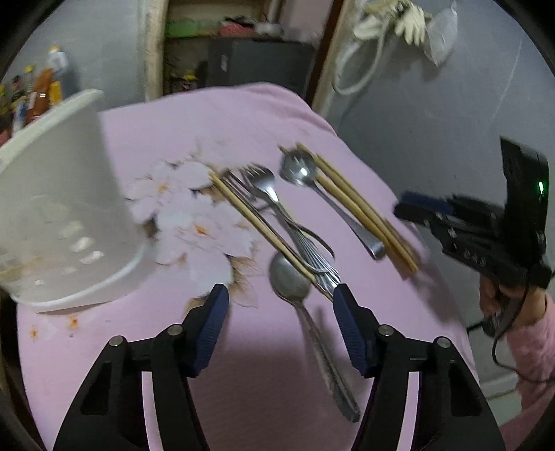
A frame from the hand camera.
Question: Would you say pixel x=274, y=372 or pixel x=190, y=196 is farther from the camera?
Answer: pixel x=190, y=196

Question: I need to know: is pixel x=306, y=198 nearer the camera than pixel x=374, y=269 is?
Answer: nope

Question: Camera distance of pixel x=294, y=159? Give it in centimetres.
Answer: roughly 22.5 cm

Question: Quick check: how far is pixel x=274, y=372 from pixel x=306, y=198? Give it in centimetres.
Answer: roughly 16.7 cm

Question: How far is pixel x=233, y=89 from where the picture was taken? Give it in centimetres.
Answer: roughly 35.3 cm

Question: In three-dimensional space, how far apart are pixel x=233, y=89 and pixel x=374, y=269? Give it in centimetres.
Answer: roughly 41.0 cm

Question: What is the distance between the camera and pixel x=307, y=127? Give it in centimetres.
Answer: roughly 32.5 cm

